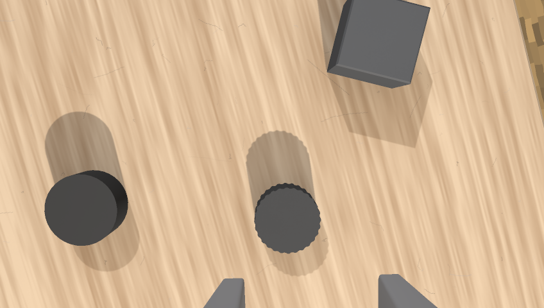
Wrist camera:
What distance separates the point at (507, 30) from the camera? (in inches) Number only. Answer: 10.9
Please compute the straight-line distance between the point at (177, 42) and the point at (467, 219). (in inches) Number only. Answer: 7.6
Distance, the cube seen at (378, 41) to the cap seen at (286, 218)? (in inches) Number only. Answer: 4.0
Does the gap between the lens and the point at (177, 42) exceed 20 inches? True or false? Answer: false
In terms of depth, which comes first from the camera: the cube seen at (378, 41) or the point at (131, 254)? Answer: cube seen at (378, 41)
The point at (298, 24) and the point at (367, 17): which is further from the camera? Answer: point at (298, 24)
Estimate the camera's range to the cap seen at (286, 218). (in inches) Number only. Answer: 10.4
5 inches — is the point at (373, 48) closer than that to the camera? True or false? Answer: false
